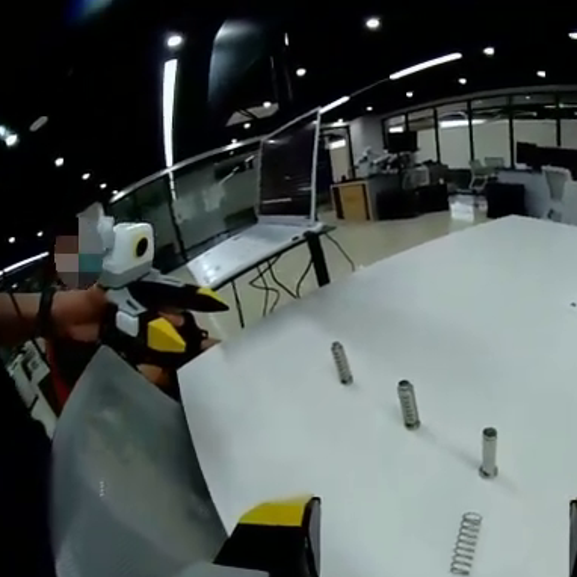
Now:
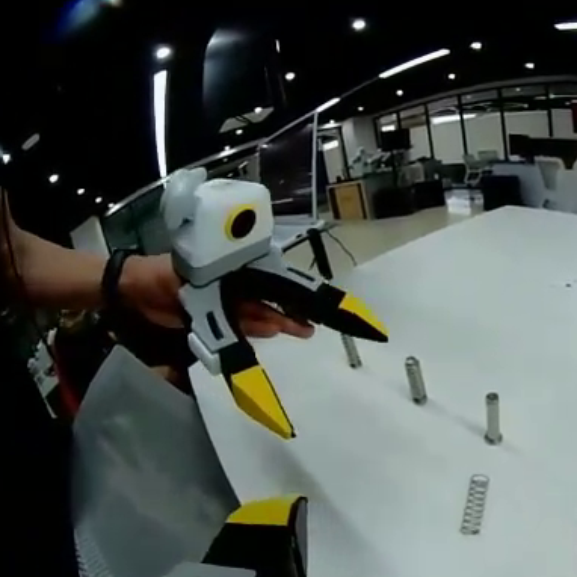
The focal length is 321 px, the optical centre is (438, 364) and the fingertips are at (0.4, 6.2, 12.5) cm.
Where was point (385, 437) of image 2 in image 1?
[378, 462]
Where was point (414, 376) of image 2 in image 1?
[407, 401]
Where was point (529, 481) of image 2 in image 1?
[524, 519]
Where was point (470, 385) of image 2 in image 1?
[466, 411]
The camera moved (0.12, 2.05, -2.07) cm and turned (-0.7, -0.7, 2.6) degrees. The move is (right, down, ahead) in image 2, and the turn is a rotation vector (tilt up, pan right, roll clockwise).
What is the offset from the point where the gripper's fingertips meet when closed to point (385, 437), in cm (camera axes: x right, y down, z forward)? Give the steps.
Match in image 1: (378, 462)
Lens distortion: too large to triangulate
Estimated depth ≈ 32.2 cm
Right of the camera ≈ -5.4 cm
Down from the camera ≈ 7.5 cm
Offset = (right, down, depth) − fingertips = (-5.4, 7.5, 32.2) − (0.4, 6.2, 12.5) = (-5.8, 1.3, 19.7) cm
Between the fingers? no
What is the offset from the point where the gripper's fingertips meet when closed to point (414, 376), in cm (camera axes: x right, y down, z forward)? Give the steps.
Match in image 1: (407, 401)
Lens distortion: small
Without the rotation = (407, 401) rotated by (0.7, 0.7, -2.6) degrees = (413, 398)
Shift in y = 398 − 376 = 22 px
Pixels from centre = 398 − 364 = 34 px
Depth = (focal length × move down − pixels from centre × move ahead) ÷ shift = (321 × 2.05 − 34 × (-2.07)) ÷ 22 = (658.05 − (-70.38)) ÷ 22 = 728.43 ÷ 22 = 33.1 cm
Right of the camera = (x − centre x) × depth ÷ focal length = (414 − 438) × 33.1 ÷ 321 = -2.5 cm
Down from the camera = (y − centre y) × depth ÷ focal length = (376 − 364) × 33.1 ÷ 321 = 1.2 cm
Offset = (right, down, depth) − fingertips = (-2.5, 1.2, 33.1) − (0.4, 6.2, 12.5) = (-2.9, -5.0, 20.6) cm
Between the fingers? no
